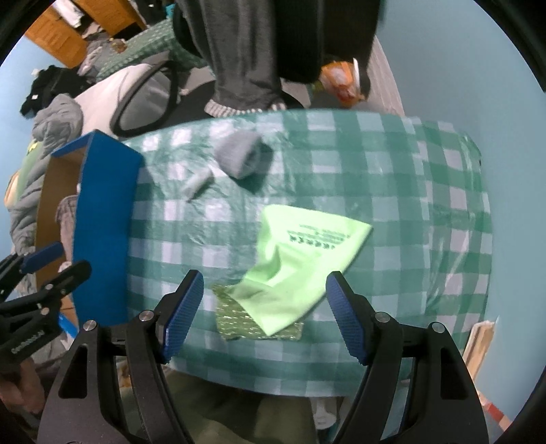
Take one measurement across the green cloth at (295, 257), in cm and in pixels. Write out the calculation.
True span ~ 15.1 cm
Endpoints: (256, 324), (322, 211)
Span in the image = sqrt((322 - 256)**2 + (324 - 211)**2) = 131 px
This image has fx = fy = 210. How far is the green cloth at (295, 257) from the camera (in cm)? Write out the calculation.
Distance from the camera = focal length * true span / span in the image = 210 * 15.1 / 131 = 24.2 cm
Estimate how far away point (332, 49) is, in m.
0.716
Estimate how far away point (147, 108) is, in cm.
89.6
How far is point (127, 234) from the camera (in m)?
0.290
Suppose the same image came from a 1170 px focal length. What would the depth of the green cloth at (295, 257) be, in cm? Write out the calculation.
Distance from the camera = focal length * true span / span in the image = 1170 * 15.1 / 131 = 134.9 cm
